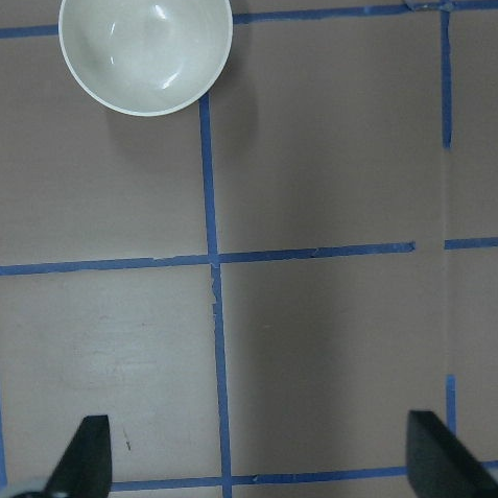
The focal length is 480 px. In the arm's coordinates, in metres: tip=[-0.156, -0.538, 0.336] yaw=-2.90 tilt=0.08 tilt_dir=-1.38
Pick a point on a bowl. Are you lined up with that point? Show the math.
Bowl: pixel (146, 54)
Spot straight below the gripper: (231, 295)
Error right in the picture ≈ -0.077 m
Error up in the picture ≈ 0.242 m
Picture right, in the arm's axes = (cos(yaw), sin(yaw)) = (cos(-2.90), sin(-2.90)) = (-0.971, -0.239)
Picture up, in the arm's axes = (-sin(yaw), cos(yaw)) = (0.239, -0.971)
Move = error right × picture right + error up × picture up = -0.077 × (-0.971, -0.239) + 0.242 × (0.239, -0.971) = (0.133, -0.217) m
Goal = tip + move = (-0.156, -0.538) + (0.133, -0.217) = (-0.023, -0.755) m
Length of the move = √(0.133² + (-0.217)²) = 0.255 m
Lined up (within 0.02 m)? 0.255 ≥ 0.02, so no
